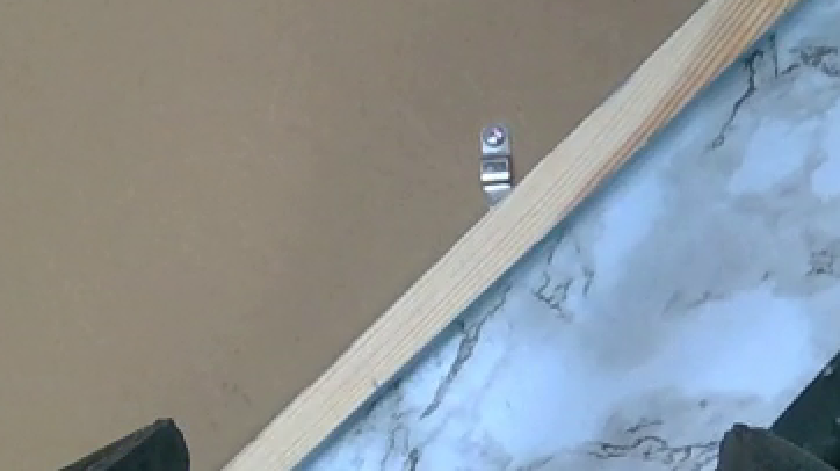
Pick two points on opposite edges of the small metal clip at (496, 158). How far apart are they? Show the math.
Real size ≈ 2.1 cm
Edge pixels: (496, 124), (496, 203)
Apparent size = 203 - 124 = 79 px
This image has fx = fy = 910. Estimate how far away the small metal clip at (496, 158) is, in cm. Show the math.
Depth = focal length × real size / apparent size = 910 × 2.1 / 79 = 24.2 cm
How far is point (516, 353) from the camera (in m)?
0.26
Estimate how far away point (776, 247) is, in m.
0.24
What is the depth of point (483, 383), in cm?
26.6
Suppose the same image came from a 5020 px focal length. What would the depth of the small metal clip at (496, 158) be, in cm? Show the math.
Depth = focal length × real size / apparent size = 5020 × 2.1 / 79 = 133.4 cm
